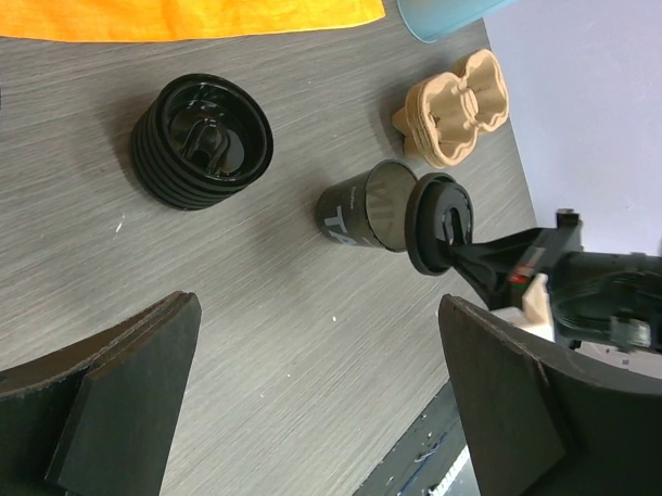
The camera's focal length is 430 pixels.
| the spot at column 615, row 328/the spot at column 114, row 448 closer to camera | the spot at column 114, row 448 |
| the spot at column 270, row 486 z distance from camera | 41.2 centimetres |
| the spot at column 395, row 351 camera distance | 53.7 centimetres |
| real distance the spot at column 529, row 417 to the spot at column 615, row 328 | 19.3 centimetres |
